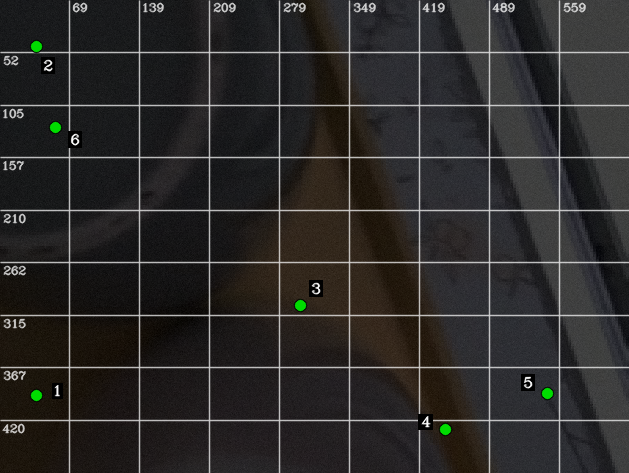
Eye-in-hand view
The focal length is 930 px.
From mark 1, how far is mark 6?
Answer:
4.5 in
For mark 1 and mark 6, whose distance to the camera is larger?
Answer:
mark 1
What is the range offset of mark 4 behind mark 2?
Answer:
3.9 in
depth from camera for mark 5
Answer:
8.7 in
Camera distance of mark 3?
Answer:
8.2 in
